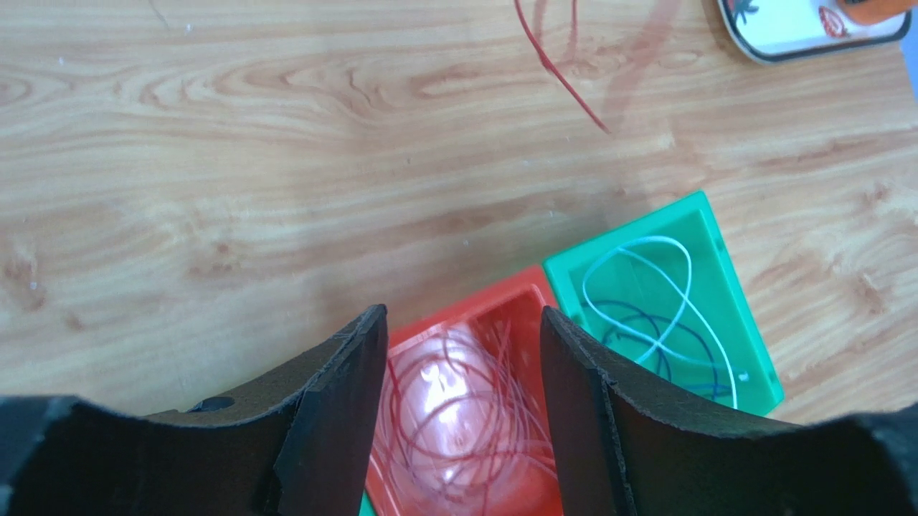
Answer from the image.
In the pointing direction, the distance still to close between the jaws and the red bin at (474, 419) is 3 cm.
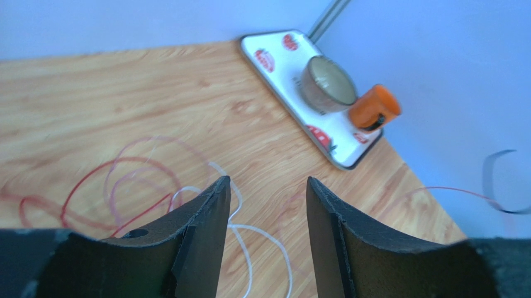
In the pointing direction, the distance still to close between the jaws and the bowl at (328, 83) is 38 cm.
